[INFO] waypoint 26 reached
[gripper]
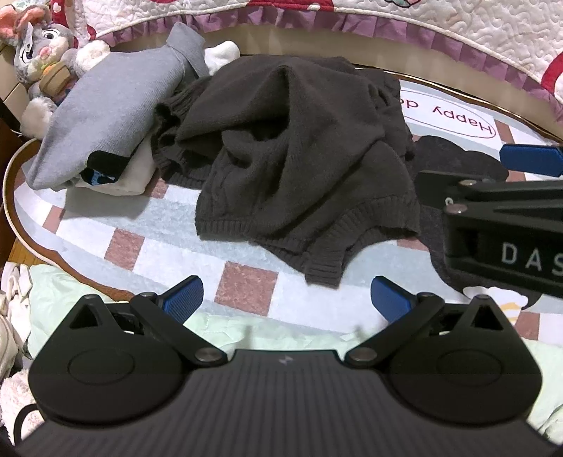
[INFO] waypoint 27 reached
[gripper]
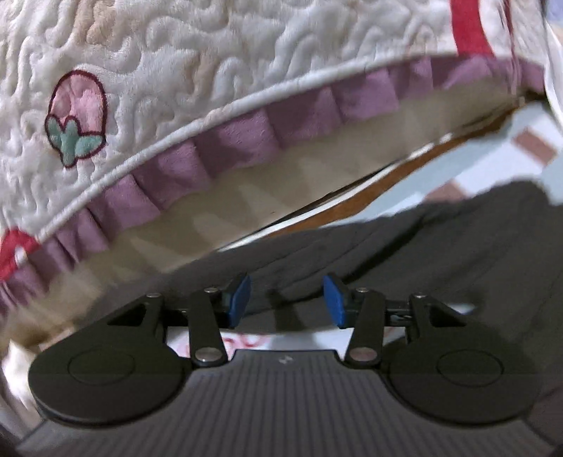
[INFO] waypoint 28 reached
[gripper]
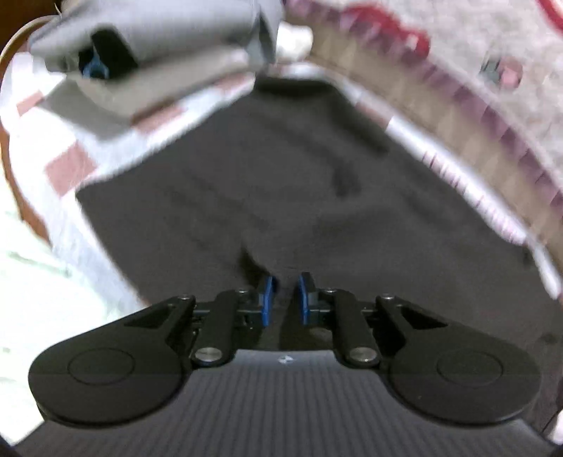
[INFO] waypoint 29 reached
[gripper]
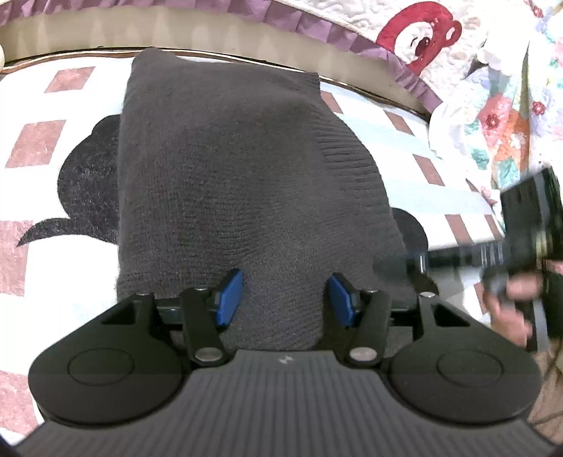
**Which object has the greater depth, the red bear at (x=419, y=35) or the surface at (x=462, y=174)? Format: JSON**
{"value": "surface at (x=462, y=174)"}

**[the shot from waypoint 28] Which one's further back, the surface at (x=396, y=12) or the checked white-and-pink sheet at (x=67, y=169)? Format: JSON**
{"value": "surface at (x=396, y=12)"}

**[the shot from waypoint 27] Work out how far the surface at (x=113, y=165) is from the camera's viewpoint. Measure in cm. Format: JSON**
{"value_cm": 18.8}

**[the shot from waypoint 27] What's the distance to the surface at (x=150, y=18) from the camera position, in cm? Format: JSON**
{"value_cm": 12.8}

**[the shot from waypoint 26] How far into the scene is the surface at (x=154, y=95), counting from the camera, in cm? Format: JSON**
{"value_cm": 32.1}

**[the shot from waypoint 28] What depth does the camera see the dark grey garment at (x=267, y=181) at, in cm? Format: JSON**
{"value_cm": 25.0}

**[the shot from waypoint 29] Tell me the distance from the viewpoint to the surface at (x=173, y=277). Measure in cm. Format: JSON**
{"value_cm": 12.0}

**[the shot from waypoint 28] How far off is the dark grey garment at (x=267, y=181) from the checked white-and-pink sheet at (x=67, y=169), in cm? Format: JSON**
{"value_cm": 22.1}

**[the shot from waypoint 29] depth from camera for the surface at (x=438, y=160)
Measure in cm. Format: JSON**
{"value_cm": 49.5}

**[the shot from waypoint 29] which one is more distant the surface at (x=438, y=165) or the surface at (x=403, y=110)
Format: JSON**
{"value": "surface at (x=403, y=110)"}

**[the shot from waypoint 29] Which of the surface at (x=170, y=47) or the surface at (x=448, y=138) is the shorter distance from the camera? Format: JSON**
{"value": "surface at (x=170, y=47)"}

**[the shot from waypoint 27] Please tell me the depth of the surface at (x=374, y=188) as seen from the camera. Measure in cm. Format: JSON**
{"value_cm": 24.2}

